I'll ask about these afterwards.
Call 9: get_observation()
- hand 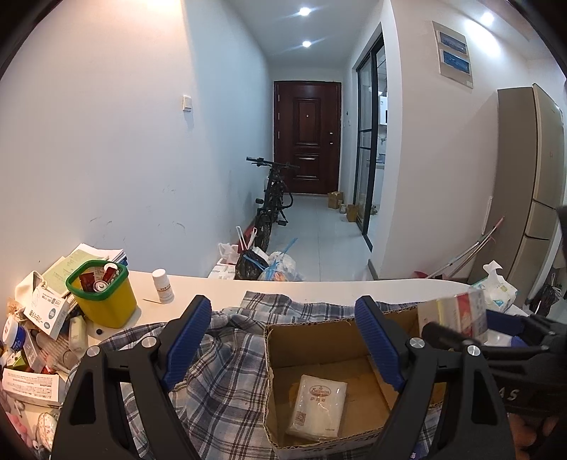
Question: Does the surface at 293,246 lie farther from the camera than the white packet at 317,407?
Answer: yes

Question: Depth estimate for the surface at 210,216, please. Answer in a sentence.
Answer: Its depth is about 1.46 m.

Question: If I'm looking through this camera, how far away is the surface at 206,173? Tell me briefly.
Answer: Maybe 1.33 m.

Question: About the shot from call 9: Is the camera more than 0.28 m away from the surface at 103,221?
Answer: yes

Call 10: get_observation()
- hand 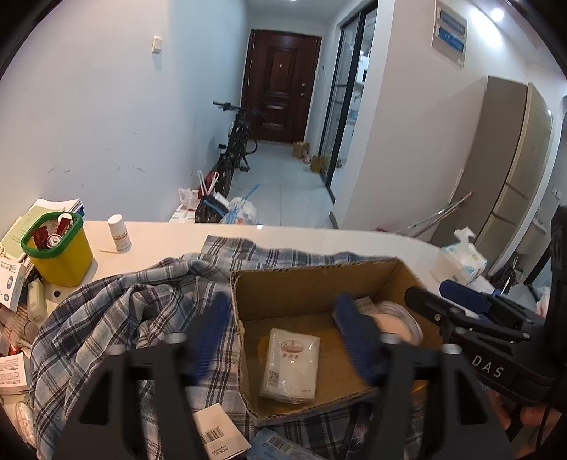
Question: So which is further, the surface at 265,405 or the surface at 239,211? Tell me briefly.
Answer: Farther: the surface at 239,211

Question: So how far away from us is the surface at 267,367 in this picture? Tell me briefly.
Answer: Roughly 0.18 m from the viewpoint.

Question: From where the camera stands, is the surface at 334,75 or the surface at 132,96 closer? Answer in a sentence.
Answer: The surface at 132,96 is nearer.

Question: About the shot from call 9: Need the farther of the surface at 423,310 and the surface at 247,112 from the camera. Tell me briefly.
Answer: the surface at 247,112

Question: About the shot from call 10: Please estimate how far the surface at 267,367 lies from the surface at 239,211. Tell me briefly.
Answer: Close to 1.29 m.

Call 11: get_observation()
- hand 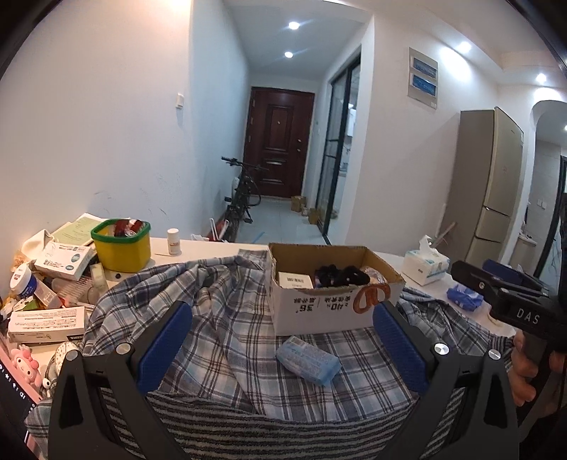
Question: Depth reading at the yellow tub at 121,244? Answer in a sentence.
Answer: It's 0.34 m away.

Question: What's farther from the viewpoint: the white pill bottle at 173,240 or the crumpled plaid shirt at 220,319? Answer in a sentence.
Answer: The farther one is the white pill bottle.

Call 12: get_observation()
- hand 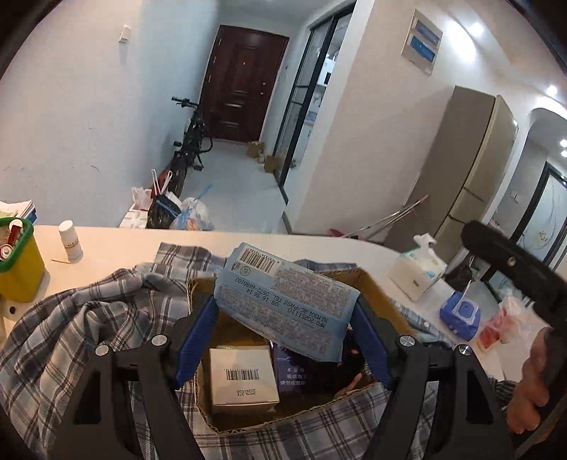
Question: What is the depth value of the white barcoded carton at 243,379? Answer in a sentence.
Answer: That's 0.14 m.

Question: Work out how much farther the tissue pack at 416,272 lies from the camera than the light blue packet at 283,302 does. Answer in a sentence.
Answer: Depth difference is 0.27 m.

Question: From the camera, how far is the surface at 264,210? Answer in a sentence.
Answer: I'd say 2.01 m.

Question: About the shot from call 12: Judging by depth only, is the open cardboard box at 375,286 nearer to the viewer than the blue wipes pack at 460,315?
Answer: yes

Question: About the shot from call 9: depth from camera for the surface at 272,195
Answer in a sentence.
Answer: It's about 2.15 m away.

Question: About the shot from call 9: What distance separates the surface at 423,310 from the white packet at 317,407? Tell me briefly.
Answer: Around 0.15 m.

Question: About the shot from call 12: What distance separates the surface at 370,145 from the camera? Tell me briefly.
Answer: About 1.34 m from the camera.

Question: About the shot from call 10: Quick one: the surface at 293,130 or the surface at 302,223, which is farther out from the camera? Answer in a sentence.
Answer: I'd go with the surface at 293,130.

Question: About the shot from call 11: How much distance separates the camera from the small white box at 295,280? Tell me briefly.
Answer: Close to 0.33 m.

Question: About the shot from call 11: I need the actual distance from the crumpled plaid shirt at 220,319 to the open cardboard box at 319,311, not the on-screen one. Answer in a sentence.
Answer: My estimate is 0.14 m.

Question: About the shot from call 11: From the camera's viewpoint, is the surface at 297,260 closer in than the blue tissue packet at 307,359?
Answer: no

